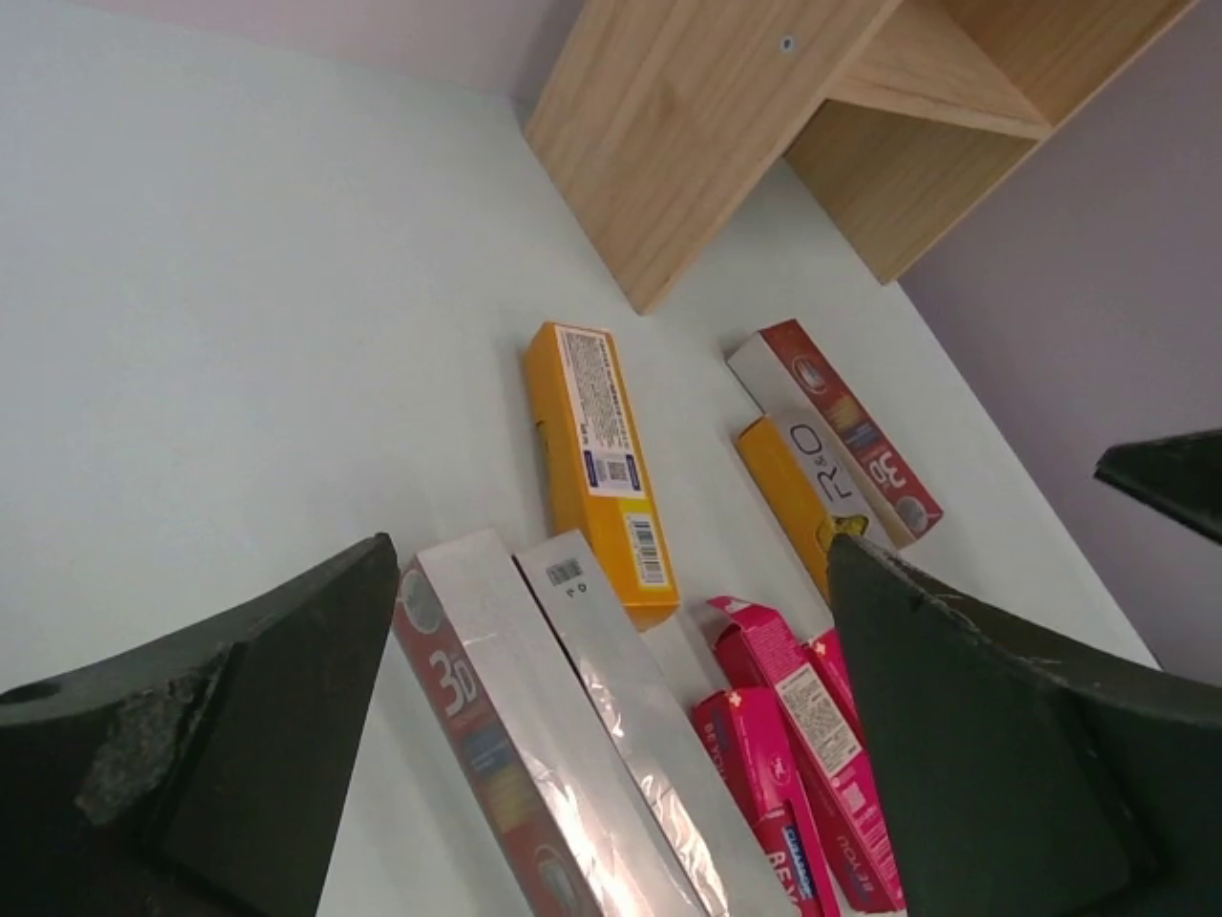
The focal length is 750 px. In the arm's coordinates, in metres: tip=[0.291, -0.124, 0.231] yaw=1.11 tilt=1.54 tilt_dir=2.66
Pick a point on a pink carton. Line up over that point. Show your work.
Pink carton: at (757, 650)
Spot straight below the gripper: (357, 802)
Offset right in the picture ≈ 0.192 m
Offset up in the picture ≈ 0.093 m
Picture right, in the arm's axes = (cos(yaw), sin(yaw)) = (cos(1.11), sin(1.11)) = (0.445, 0.896)
Picture up, in the arm's axes = (-sin(yaw), cos(yaw)) = (-0.896, 0.445)
Move = offset right · picture right + offset up · picture up = 0.192 · (0.445, 0.896) + 0.093 · (-0.896, 0.445) = (0.002, 0.213) m
Target = tip + move = (0.291, -0.124) + (0.002, 0.213) = (0.293, 0.089) m
Distance to move = √(0.002² + 0.213²) = 0.213 m
Lined up before the move (within 0.02 m)? 0.213 ≥ 0.02, so no
